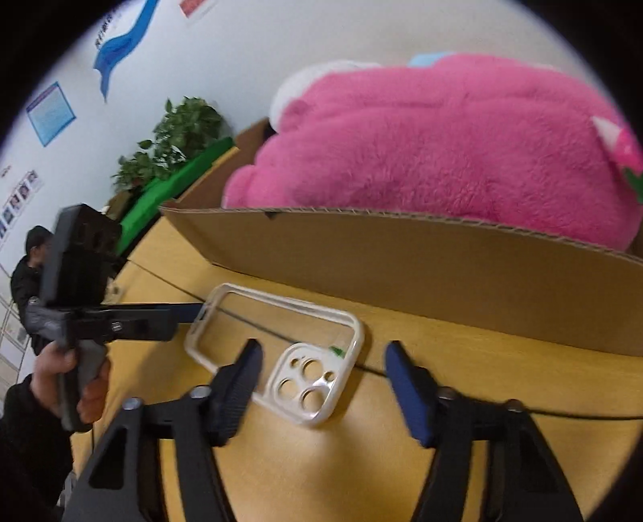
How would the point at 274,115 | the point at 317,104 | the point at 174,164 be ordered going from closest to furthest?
1. the point at 317,104
2. the point at 274,115
3. the point at 174,164

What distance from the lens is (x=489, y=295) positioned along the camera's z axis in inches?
3.58

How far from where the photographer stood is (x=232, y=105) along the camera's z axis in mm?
863

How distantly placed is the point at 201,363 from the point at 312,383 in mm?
94

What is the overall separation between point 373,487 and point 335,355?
0.077 meters

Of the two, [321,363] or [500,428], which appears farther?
[321,363]

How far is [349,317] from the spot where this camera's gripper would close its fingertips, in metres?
0.025

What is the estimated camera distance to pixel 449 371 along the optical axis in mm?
106

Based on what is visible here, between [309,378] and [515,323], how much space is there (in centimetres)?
11.7

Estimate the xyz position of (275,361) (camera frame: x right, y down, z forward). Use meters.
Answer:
(-0.031, 0.054, 0.150)

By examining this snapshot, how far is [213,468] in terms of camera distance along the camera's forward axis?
0.043 meters

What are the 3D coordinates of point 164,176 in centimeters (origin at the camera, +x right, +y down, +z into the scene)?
(-79.1, -50.5, 97.9)

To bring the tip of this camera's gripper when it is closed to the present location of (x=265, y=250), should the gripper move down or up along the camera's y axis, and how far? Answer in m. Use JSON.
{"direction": "up", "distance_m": 0.054}

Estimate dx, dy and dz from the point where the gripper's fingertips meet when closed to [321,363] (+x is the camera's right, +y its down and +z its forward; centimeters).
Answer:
(-0.2, 1.3, 1.0)

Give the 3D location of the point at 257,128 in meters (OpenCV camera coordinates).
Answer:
(-0.088, -0.197, 0.279)

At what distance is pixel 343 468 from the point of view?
0.095m

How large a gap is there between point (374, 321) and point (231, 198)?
6.55 inches

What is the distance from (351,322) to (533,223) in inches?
4.58

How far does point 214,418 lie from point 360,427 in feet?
0.249

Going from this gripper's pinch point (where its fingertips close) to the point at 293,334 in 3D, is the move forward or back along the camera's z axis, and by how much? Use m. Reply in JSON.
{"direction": "forward", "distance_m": 0.028}

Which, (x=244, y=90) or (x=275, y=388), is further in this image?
(x=244, y=90)

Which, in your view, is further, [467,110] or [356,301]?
[356,301]

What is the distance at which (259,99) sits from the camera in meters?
0.802

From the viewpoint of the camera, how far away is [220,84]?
77.5 cm

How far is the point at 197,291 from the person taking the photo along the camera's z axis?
23.1 cm

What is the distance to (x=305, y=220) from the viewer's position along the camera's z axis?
0.111m

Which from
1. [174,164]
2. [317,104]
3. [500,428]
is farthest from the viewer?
[174,164]
